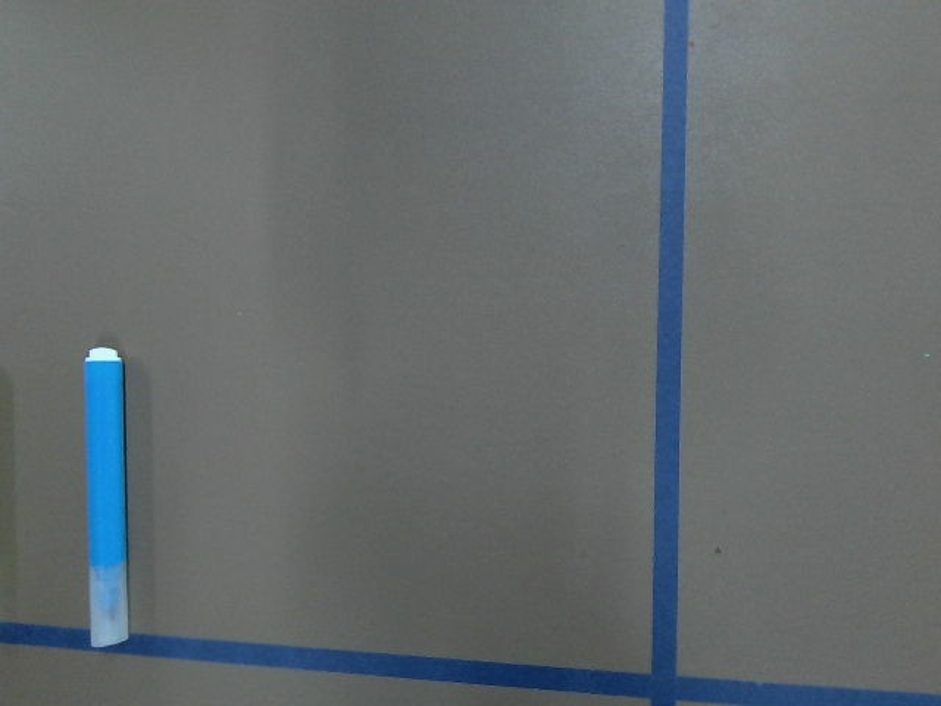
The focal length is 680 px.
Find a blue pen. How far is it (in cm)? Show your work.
Position in the image: (103, 364)
Opposite edges: (103, 347), (109, 644)
Size in the image = sqrt((109 - 103)^2 + (644 - 347)^2) = 297 px
Real size: about 13.4 cm
Distance from the camera = focal length * real size / size in the image = 680 * 13.4 / 297 = 30.7 cm
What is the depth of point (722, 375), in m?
0.283
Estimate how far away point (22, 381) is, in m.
0.326
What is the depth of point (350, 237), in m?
0.307
